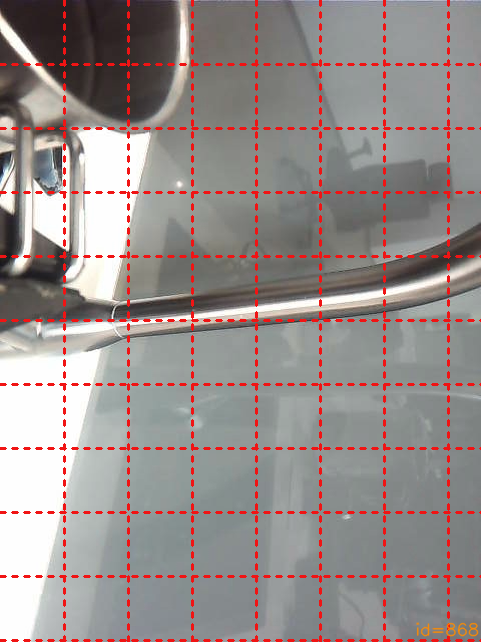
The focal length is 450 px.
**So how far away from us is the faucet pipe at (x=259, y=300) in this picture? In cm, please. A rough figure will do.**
24cm

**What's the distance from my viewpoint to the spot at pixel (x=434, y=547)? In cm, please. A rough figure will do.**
23cm

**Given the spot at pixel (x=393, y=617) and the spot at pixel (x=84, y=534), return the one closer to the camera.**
the spot at pixel (x=393, y=617)

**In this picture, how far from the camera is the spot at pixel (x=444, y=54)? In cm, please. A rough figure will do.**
35cm

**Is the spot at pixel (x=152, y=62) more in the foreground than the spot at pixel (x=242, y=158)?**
yes

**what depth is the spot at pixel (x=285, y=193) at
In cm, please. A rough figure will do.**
37cm

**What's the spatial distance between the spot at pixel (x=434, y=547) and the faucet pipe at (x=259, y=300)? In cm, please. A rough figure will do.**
15cm

